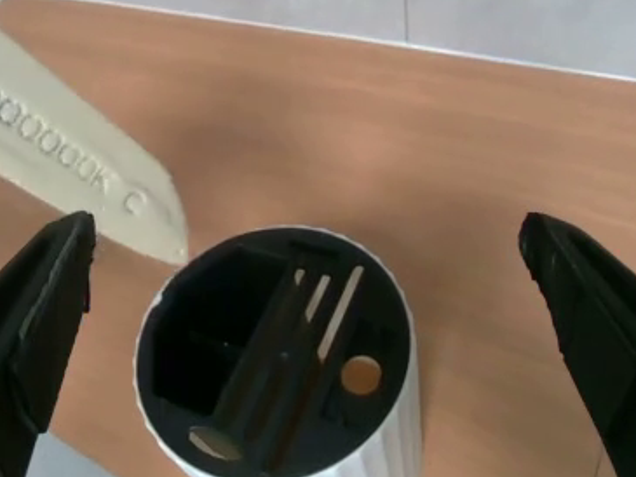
(1) How far does the camera sit from point (361, 356)? (Unit: m)
Solution: approx. 0.290 m
(2) At what distance from the camera does point (220, 314) appear? (Unit: m)
Solution: approx. 0.322 m
(3) Answer this for the image: point (267, 378) closer to the camera than point (474, 251)? Answer yes or no.
Solution: yes
